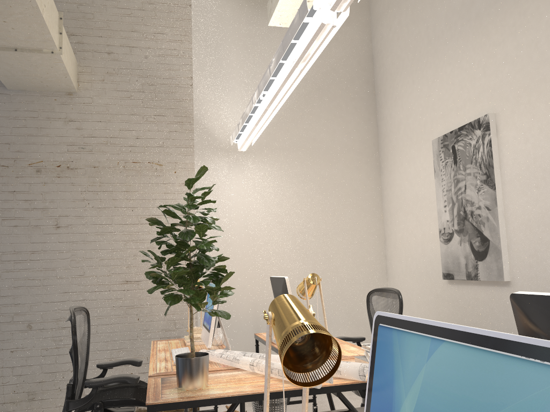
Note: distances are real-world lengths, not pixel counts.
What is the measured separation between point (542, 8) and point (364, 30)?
2.54m

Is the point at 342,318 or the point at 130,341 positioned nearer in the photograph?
the point at 130,341

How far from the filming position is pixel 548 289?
2.93 m

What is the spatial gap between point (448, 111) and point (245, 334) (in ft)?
8.91

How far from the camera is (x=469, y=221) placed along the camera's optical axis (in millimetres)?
3594

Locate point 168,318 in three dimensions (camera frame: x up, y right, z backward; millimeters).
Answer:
(-978, -986, -4428)

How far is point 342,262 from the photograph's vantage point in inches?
193

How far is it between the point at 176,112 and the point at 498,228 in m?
3.07

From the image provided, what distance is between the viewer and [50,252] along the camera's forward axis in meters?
4.26

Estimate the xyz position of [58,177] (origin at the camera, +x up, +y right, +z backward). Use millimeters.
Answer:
(325, -1979, -4349)

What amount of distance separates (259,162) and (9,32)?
7.80 ft

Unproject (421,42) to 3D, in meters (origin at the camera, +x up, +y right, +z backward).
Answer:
(1.55, 1.33, -4.30)

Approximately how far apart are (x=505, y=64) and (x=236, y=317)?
310 cm

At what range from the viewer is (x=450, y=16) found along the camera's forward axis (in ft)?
12.7

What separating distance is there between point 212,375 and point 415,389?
1.97 metres

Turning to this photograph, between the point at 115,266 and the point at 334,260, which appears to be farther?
the point at 334,260

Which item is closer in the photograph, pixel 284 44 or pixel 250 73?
pixel 284 44

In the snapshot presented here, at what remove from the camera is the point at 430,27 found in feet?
13.7

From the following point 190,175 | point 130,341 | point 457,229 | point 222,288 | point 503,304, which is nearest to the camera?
point 222,288

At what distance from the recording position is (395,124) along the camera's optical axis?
4.80m

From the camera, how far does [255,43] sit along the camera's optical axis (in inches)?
195

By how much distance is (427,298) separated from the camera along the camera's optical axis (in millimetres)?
4250

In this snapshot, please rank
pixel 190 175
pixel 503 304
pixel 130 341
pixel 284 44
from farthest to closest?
pixel 190 175
pixel 130 341
pixel 503 304
pixel 284 44
